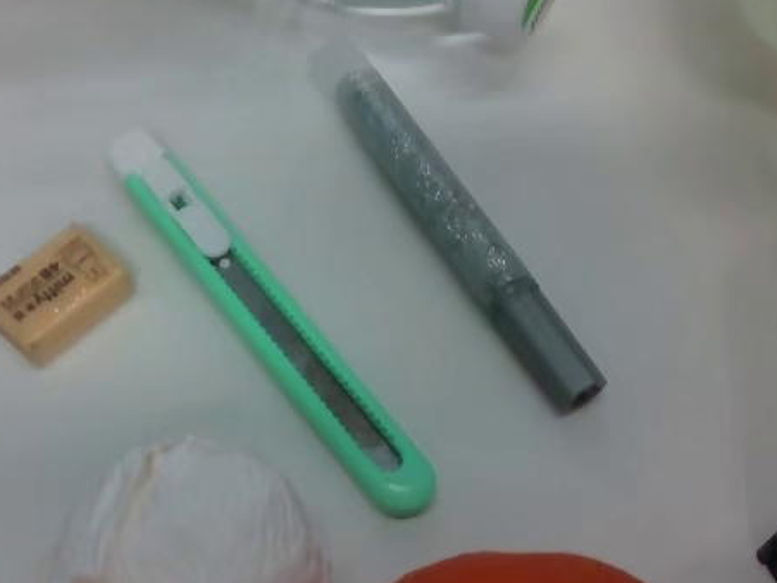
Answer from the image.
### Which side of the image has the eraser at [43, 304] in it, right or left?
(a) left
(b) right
(a) left

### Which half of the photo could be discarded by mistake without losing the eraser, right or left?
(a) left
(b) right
(b) right

